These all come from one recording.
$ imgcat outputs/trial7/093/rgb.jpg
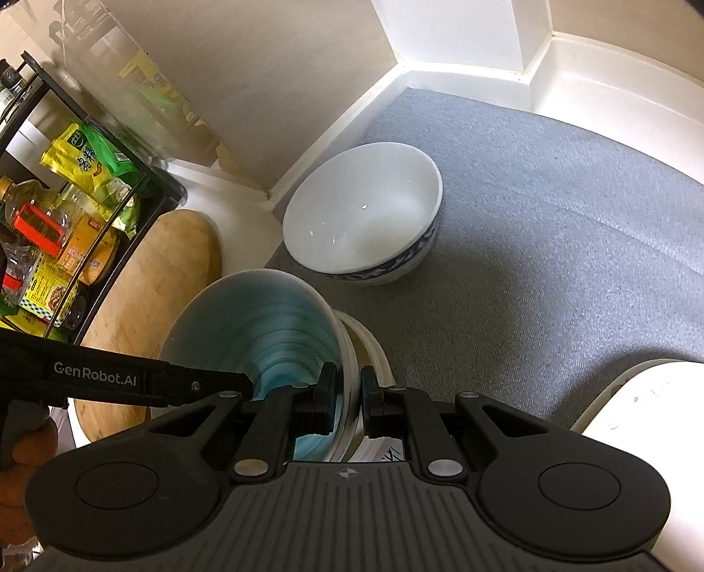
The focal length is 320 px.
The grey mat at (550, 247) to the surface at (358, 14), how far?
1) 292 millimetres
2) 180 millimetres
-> 1
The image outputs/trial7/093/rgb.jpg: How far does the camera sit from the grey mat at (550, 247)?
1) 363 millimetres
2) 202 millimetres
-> 2
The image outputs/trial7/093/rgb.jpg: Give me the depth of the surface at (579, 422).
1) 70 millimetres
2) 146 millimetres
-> 2
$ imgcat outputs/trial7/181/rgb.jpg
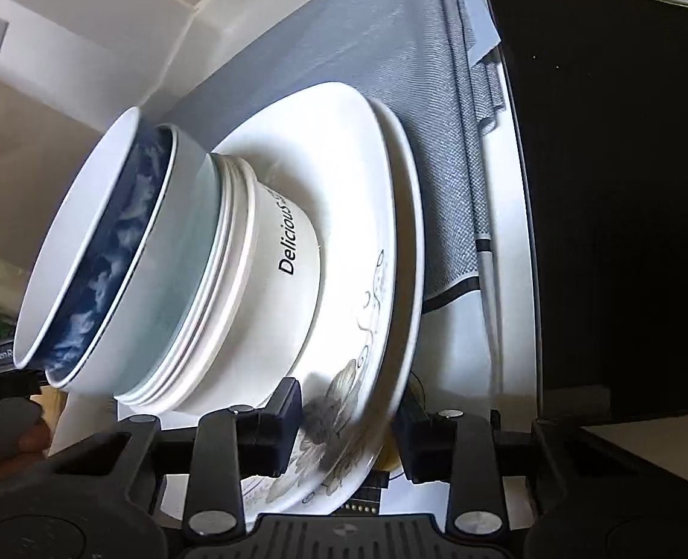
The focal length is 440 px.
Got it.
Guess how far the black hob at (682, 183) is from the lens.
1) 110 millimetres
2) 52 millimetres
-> 1
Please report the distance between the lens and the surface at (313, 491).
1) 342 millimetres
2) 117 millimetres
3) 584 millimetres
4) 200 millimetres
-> 2
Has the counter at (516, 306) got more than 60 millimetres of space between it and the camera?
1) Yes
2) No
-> 1
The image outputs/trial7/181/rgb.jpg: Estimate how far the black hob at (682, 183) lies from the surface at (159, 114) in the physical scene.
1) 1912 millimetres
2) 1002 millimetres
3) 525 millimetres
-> 3
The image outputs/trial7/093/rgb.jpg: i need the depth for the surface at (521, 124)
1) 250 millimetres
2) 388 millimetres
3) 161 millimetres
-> 1
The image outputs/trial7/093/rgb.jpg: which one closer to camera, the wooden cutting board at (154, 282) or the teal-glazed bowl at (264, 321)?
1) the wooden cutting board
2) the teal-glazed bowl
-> 2
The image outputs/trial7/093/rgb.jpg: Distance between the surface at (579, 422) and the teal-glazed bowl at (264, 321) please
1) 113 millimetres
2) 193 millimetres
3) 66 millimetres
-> 2
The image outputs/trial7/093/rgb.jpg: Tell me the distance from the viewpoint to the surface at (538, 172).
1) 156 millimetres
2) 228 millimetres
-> 2
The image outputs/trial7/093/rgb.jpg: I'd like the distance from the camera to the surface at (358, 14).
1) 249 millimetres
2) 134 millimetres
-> 1
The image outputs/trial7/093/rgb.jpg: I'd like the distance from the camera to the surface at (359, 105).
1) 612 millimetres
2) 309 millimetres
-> 2
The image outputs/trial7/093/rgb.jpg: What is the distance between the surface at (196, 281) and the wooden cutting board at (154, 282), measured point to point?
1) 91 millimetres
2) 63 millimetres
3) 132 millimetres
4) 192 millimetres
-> 1
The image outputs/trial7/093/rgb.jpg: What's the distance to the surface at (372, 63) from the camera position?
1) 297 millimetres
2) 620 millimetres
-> 1
